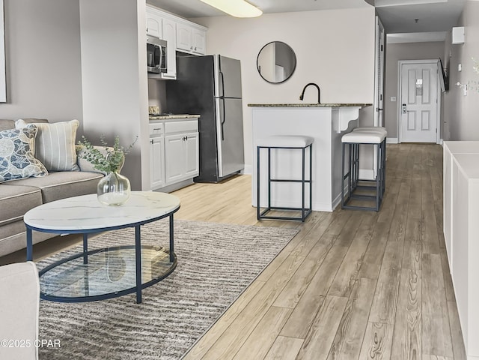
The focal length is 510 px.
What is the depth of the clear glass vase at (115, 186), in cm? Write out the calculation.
Edge pixels: (96, 188), (130, 188)
Actual size ≈ 18.9 cm
Size in pixels = 130 - 96 = 34 px
Depth = focal length × actual size / size in pixels = 510 × 18.9 / 34 = 283.5 cm
